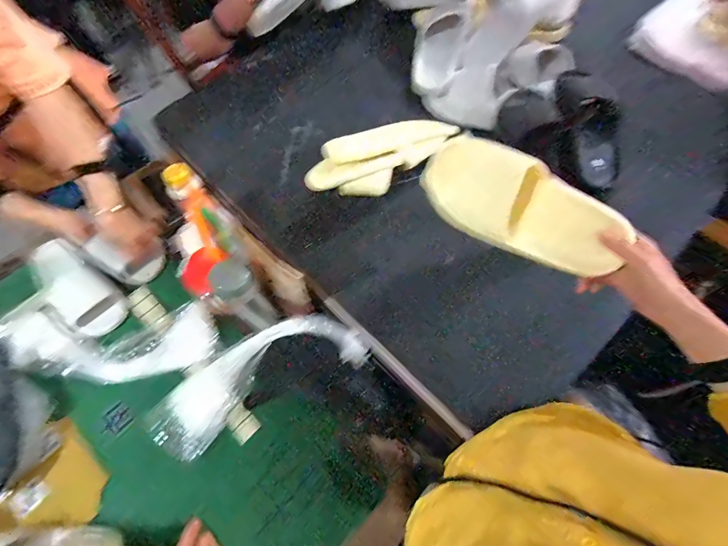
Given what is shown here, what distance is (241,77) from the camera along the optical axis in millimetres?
821

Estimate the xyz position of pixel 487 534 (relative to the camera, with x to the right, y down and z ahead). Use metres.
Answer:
(0.117, 0.248, 0.347)

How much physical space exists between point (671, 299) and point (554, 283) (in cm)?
11.8

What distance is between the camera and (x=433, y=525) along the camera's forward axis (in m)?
0.437

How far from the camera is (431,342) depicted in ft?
1.967

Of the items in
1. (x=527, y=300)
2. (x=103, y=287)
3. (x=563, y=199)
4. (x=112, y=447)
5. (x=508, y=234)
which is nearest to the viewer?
(x=563, y=199)

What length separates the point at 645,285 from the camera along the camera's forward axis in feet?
1.328

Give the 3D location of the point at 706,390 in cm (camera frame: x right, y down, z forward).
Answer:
(36.5, 12.5, 39.1)

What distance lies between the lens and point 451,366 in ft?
1.907

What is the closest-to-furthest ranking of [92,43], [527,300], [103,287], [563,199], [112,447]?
[563,199], [527,300], [112,447], [103,287], [92,43]

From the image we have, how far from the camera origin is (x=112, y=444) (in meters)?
0.663

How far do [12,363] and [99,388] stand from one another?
6.09 inches

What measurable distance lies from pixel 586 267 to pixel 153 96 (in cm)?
199.5

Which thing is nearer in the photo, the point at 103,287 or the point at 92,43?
the point at 103,287

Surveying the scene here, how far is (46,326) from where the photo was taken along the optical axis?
70.6cm

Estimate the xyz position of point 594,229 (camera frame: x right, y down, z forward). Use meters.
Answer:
(0.257, -0.048, 0.409)

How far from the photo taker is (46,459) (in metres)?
0.645

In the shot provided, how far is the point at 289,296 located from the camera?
24.84 inches

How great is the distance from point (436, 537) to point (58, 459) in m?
0.666

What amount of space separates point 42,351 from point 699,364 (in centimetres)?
100.4

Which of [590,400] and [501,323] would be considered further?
[501,323]

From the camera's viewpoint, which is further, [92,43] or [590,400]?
[92,43]

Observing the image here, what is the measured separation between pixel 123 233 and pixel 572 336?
81.4 centimetres
